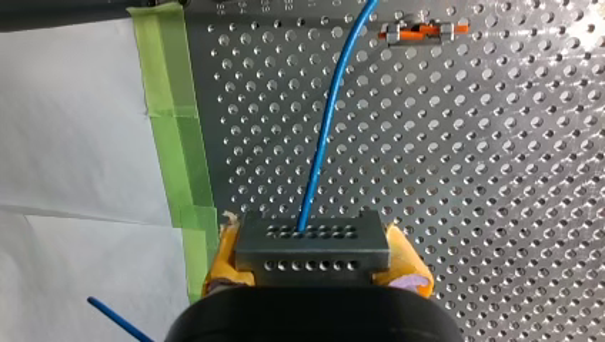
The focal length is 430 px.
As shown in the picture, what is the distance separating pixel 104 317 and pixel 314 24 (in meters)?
0.43

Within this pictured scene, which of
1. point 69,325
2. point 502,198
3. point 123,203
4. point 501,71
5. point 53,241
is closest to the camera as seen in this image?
point 501,71

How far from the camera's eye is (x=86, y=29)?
15.73 inches

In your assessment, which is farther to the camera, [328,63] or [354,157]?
[354,157]

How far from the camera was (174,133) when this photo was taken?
0.42 m

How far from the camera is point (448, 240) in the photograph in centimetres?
40.2

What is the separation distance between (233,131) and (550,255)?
12.28 inches

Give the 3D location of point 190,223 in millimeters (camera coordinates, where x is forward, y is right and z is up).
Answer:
(450, -119, -42)

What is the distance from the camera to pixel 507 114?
355 mm

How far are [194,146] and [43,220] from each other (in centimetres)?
21.8

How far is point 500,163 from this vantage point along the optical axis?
369 mm

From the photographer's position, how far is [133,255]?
19.05 inches

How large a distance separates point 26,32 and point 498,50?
428 mm

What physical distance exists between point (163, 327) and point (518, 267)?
1.295 feet

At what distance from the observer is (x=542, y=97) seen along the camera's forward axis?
34.8cm

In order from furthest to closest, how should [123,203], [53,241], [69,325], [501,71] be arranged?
[69,325]
[53,241]
[123,203]
[501,71]

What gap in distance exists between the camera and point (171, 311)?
1.643ft

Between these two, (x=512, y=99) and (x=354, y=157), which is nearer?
(x=512, y=99)

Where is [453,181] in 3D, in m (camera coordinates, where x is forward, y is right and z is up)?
(0.382, 0.132, 0.001)

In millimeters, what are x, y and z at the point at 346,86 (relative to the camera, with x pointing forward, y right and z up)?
(371, 36, 84)

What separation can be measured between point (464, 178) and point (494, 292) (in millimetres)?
121

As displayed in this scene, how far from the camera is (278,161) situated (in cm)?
40.7

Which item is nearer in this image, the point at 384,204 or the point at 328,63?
the point at 328,63
